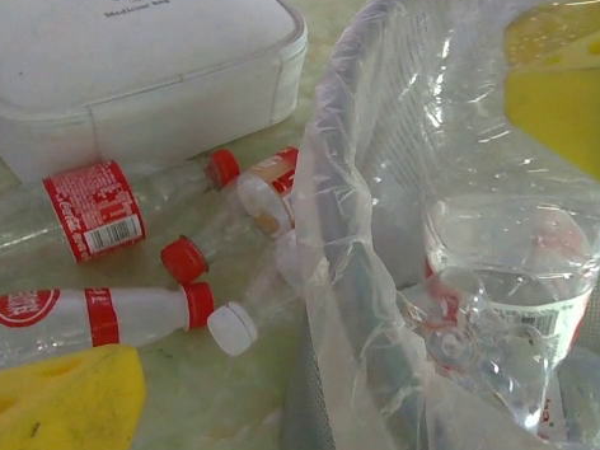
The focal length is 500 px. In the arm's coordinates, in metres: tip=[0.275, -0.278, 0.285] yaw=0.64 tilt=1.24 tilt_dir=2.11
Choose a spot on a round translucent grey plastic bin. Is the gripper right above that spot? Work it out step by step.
Round translucent grey plastic bin: pixel (332, 248)
Going straight down, the gripper lands: below the picture
Gap right in the picture ≈ -0.013 m
Gap up in the picture ≈ 0.013 m
Picture right, in the arm's axes = (cos(yaw), sin(yaw)) = (cos(0.64), sin(0.64)) = (0.802, 0.597)
Picture up, in the arm's axes = (-sin(yaw), cos(yaw)) = (-0.597, 0.802)
Move = gap right · picture right + gap up · picture up = -0.013 · (0.802, 0.597) + 0.013 · (-0.597, 0.802) = (-0.018, 0.003) m
Target = tip + move = (0.275, -0.278) + (-0.018, 0.003) = (0.257, -0.275) m
Distance to move = √((-0.018)² + 0.003²) = 0.018 m
Lined up (within 0.02 m)? 0.018 < 0.02, so yes
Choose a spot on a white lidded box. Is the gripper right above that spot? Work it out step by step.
White lidded box: pixel (135, 32)
Going straight down, the gripper lands: below the picture
Gap right in the picture ≈ -0.155 m
Gap up in the picture ≈ 0.297 m
Picture right, in the arm's axes = (cos(yaw), sin(yaw)) = (cos(0.64), sin(0.64)) = (0.802, 0.597)
Picture up, in the arm's axes = (-sin(yaw), cos(yaw)) = (-0.597, 0.802)
Move = gap right · picture right + gap up · picture up = -0.155 · (0.802, 0.597) + 0.297 · (-0.597, 0.802) = (-0.302, 0.146) m
Target = tip + move = (0.275, -0.278) + (-0.302, 0.146) = (-0.027, -0.132) m
Distance to move = √((-0.302)² + 0.146²) = 0.335 m
Lined up (within 0.02 m)? 0.335 ≥ 0.02, so no
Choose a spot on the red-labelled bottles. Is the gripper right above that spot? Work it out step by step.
Red-labelled bottles: pixel (90, 212)
Going straight down, the gripper lands: below the picture
Gap right in the picture ≈ -0.139 m
Gap up in the picture ≈ 0.153 m
Picture right, in the arm's axes = (cos(yaw), sin(yaw)) = (cos(0.64), sin(0.64)) = (0.802, 0.597)
Picture up, in the arm's axes = (-sin(yaw), cos(yaw)) = (-0.597, 0.802)
Move = gap right · picture right + gap up · picture up = -0.139 · (0.802, 0.597) + 0.153 · (-0.597, 0.802) = (-0.203, 0.040) m
Target = tip + move = (0.275, -0.278) + (-0.203, 0.040) = (0.072, -0.238) m
Distance to move = √((-0.203)² + 0.040²) = 0.207 m
Lined up (within 0.02 m)? 0.207 ≥ 0.02, so no
